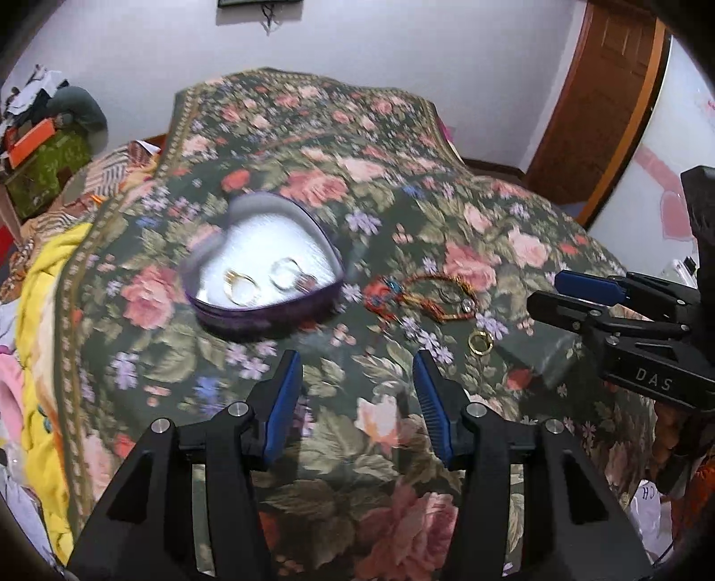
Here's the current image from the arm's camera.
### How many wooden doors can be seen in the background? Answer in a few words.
One door

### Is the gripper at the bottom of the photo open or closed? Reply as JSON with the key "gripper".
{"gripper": "open"}

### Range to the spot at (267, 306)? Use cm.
around 14.2 cm

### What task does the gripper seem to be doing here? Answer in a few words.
Sorting or picking up jewelry

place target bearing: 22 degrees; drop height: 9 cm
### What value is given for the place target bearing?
The place target bearing is 22 degrees.

